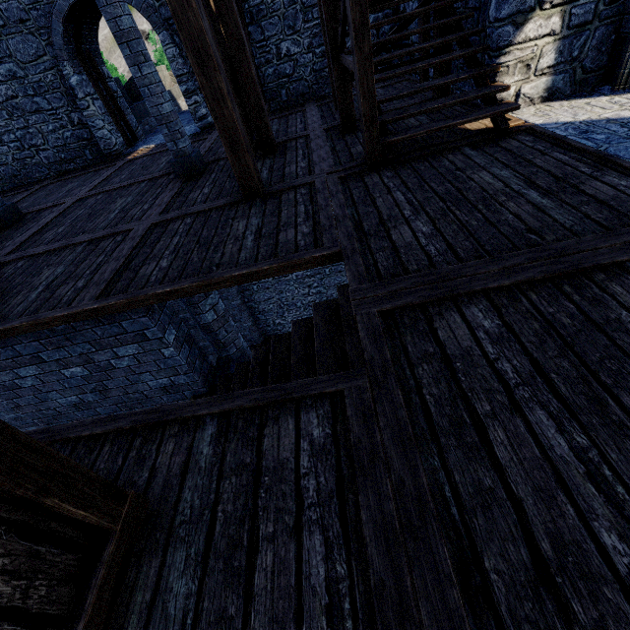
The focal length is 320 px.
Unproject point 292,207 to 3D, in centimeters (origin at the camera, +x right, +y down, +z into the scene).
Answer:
(-30, -147, 429)

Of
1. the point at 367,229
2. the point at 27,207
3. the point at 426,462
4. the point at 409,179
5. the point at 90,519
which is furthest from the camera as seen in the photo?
the point at 27,207

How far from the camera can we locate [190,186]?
6.18m

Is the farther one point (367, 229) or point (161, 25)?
point (161, 25)

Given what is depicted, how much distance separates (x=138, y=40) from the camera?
210 inches

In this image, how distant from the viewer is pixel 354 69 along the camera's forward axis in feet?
13.1

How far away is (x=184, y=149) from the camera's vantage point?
252 inches

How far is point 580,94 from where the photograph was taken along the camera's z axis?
186 inches

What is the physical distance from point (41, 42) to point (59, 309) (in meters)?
10.5

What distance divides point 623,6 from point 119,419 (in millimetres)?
7514

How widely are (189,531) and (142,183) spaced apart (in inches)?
306

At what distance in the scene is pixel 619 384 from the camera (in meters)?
1.64

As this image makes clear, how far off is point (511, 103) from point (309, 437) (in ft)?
16.6

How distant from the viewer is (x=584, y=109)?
4281 mm

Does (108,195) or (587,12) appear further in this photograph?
(108,195)

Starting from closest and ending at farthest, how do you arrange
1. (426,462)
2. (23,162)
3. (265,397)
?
(426,462), (265,397), (23,162)

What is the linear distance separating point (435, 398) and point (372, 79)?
3.95m

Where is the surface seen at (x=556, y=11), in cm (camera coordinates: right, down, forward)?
(319, -400, 415)

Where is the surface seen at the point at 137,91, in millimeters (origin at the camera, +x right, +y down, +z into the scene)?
(-8025, -10114, 14227)

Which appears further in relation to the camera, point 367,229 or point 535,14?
point 535,14

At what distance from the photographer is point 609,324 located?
1903mm

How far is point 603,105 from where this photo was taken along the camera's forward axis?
4223mm

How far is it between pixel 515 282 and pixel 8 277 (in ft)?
22.2
